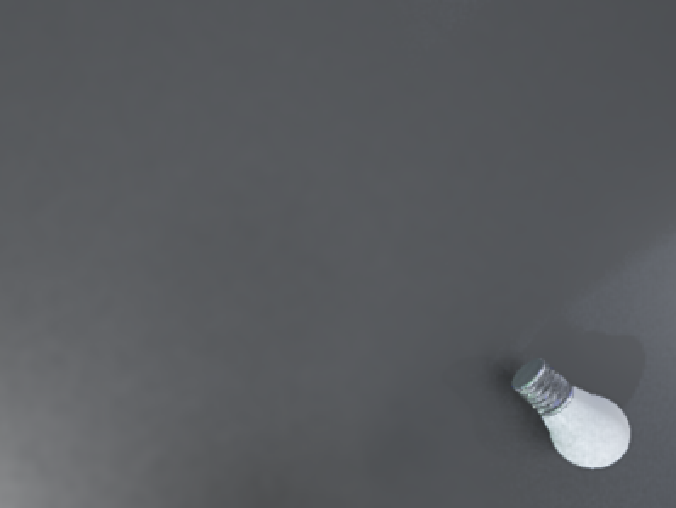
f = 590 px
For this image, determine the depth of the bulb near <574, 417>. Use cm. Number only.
16.4
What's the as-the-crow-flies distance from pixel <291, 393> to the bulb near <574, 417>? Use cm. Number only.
7.9
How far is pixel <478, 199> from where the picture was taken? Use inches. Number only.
7.1
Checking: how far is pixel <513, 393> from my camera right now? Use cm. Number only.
18.0
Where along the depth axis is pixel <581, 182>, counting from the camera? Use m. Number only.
0.187
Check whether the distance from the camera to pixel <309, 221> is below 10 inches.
Yes
